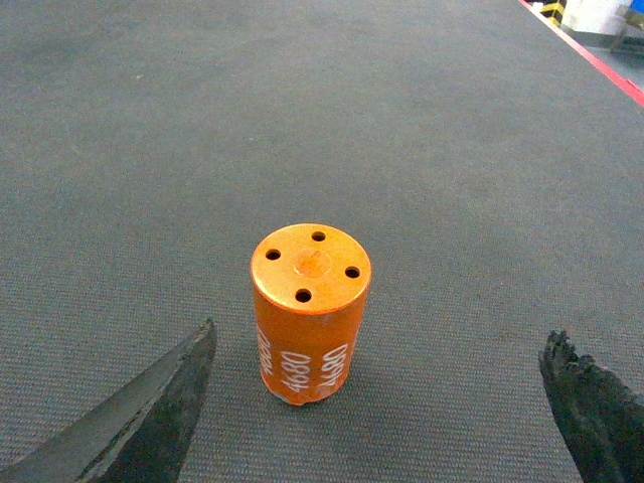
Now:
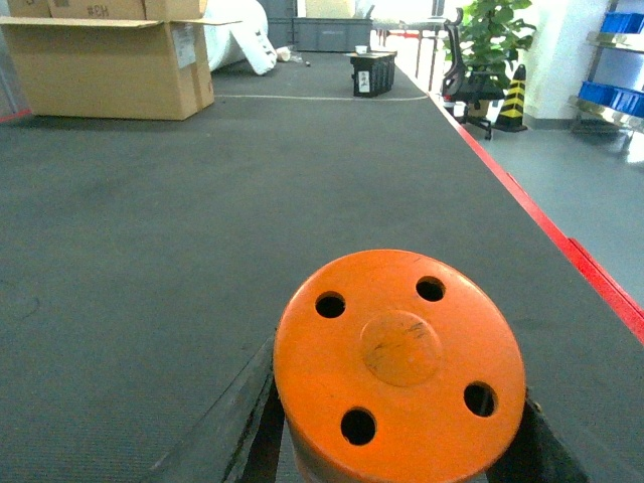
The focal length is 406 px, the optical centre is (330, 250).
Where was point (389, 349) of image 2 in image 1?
moved
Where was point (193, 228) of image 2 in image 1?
[197, 120]
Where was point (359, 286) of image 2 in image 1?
moved
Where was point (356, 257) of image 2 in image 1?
moved
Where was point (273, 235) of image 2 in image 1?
[322, 141]
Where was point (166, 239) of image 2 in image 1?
[154, 134]
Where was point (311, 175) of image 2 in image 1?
[361, 59]
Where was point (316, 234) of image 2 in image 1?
[388, 145]
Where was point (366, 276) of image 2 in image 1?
moved
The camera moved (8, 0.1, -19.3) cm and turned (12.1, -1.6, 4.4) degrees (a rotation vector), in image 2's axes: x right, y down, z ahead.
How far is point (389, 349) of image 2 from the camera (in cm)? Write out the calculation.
Match in image 1: it moved, so can't triangulate
Depth by eye ≈ 7.0 cm
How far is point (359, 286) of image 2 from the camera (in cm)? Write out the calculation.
Match in image 1: it moved, so can't triangulate
Depth by eye ≈ 7.7 cm
